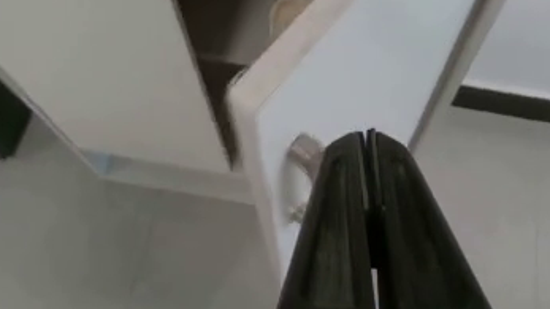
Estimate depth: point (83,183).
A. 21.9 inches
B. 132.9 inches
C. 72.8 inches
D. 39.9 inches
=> D.
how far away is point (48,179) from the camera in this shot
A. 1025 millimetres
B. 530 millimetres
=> A.
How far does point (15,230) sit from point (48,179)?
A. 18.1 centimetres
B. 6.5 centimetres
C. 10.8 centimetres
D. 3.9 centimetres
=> C.
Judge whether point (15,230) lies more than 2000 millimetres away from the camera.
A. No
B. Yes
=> A.
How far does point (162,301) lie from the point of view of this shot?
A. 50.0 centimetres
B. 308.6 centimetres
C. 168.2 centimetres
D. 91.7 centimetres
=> D.
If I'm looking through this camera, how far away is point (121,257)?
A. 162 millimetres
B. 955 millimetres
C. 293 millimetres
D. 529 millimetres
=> B.
